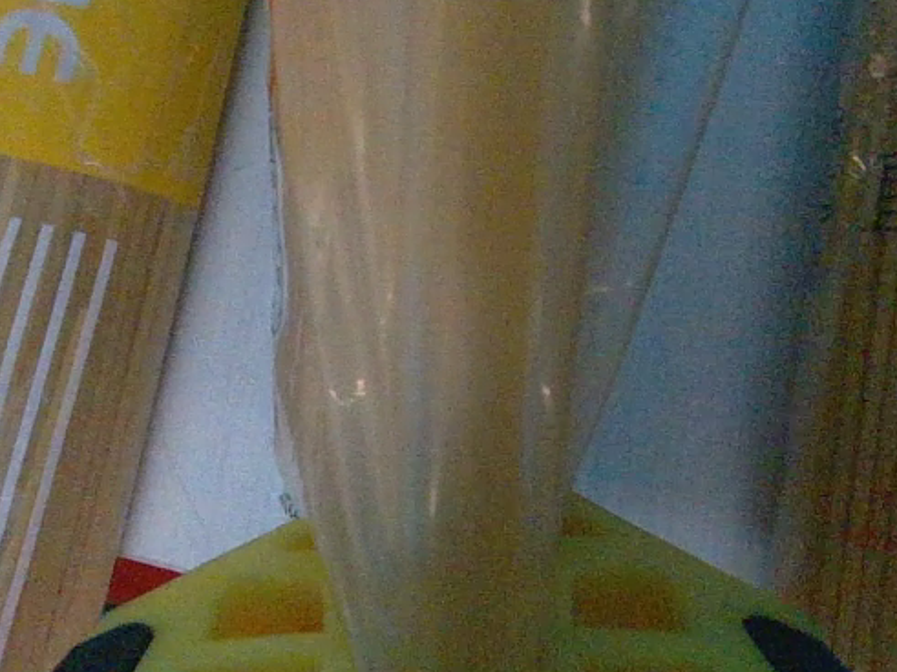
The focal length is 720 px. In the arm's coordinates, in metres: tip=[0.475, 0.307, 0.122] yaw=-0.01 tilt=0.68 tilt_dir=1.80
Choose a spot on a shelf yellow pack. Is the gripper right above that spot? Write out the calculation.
Shelf yellow pack: at (48, 13)
Spot straight below the gripper: (485, 504)
Gap right in the picture ≈ -0.074 m
Gap up in the picture ≈ 0.089 m
Picture right, in the arm's axes = (cos(yaw), sin(yaw)) = (cos(-0.01), sin(-0.01)) = (1.000, -0.010)
Picture up, in the arm's axes = (-sin(yaw), cos(yaw)) = (0.010, 1.000)
Move = gap right · picture right + gap up · picture up = -0.074 · (1.000, -0.010) + 0.089 · (0.010, 1.000) = (-0.073, 0.090) m
Goal = tip + move = (0.475, 0.307) + (-0.073, 0.090) = (0.402, 0.397) m
Distance to move = √((-0.073)² + 0.090²) = 0.116 m
Lined up (within 0.02 m)? 0.116 ≥ 0.02, so no
